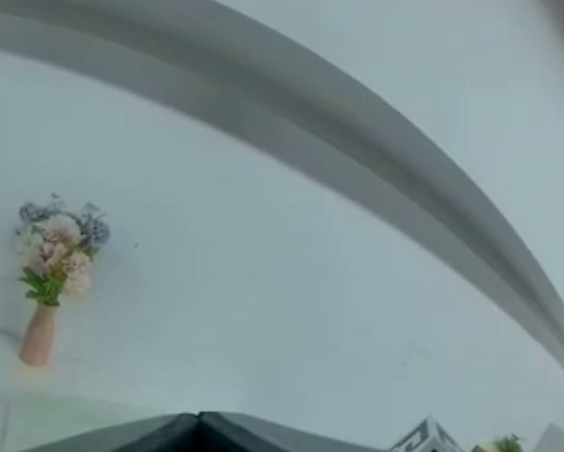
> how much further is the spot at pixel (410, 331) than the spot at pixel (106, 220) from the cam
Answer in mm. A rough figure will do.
339
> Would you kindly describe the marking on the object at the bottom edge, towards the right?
It has a bold, angular dark-and-white geometric pattern.
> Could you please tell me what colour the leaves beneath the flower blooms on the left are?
The leaves beneath the blooms are green.
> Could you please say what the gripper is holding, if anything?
Nothing that can be seen.
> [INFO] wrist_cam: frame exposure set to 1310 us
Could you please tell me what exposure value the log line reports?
1310 us
